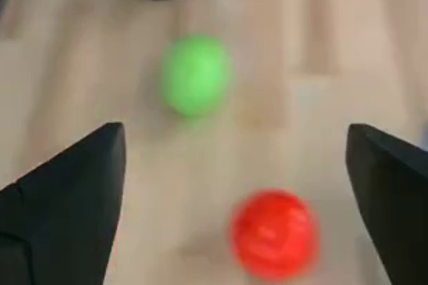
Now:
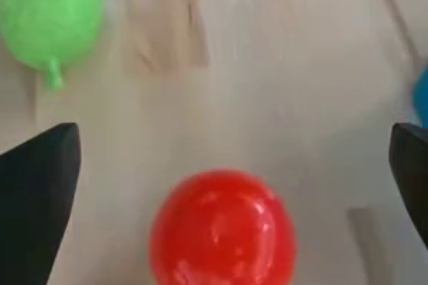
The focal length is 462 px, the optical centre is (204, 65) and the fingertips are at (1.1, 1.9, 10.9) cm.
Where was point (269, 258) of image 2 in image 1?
[299, 247]
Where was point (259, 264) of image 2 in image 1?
[291, 246]
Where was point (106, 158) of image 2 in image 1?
[212, 177]
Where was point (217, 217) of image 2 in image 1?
[271, 214]
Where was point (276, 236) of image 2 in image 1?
[305, 235]
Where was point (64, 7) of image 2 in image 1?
[204, 81]
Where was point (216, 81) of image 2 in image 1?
[290, 138]
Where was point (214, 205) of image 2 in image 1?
[270, 207]
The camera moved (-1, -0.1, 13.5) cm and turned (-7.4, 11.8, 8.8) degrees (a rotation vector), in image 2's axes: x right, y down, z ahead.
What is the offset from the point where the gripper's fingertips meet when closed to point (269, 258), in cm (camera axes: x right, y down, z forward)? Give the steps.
Match in image 1: (299, 247)
Lens distortion: small
With the camera's turn undone = (299, 247) rotated by (7.4, -11.8, -8.8) degrees = (221, 169)
Parallax in y = 169 - 258 = -89 px
Pixels from centre = 169 - 65 = 104 px
Depth = (focal length * move down - pixels from centre * move ahead) / parallax = (462 * (-0.1) - 104 * 13.5) / (-89) = (-46.2 - 1404) / (-89) = -1450.2 / (-89) = 16.3 cm
Right of the camera = (x - centre x) * depth / focal length = (269 - 204) * 16.3 / 462 = 2.3 cm
Down from the camera = (y - centre y) * depth / focal length = (258 - 65) * 16.3 / 462 = 6.8 cm
Offset = (right, down, depth) - fingertips = (2.3, 6.8, 16.3) - (1.1, 1.9, 10.9) = (1.2, 4.9, 5.4) cm
Is that point where the fingertips would close? no
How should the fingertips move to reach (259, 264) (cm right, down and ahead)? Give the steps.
Match in image 1: (291, 246)
Lens distortion: small
With the camera's turn undone = (291, 246) rotated by (7.4, -11.8, -8.8) degrees = (214, 170)
Parallax in y = 170 - 264 = -94 px
Pixels from centre = 170 - 65 = 105 px
Depth = (focal length * move down - pixels from centre * move ahead) / parallax = (462 * (-0.1) - 105 * 13.5) / (-94) = (-46.2 - 1417.5) / (-94) = -1463.7 / (-94) = 15.6 cm
Right of the camera = (x - centre x) * depth / focal length = (259 - 204) * 15.6 / 462 = 1.9 cm
Down from the camera = (y - centre y) * depth / focal length = (264 - 65) * 15.6 / 462 = 6.7 cm
Offset = (right, down, depth) - fingertips = (1.9, 6.7, 15.6) - (1.1, 1.9, 10.9) = (0.8, 4.8, 4.7) cm
Is that point where the fingertips would close? no
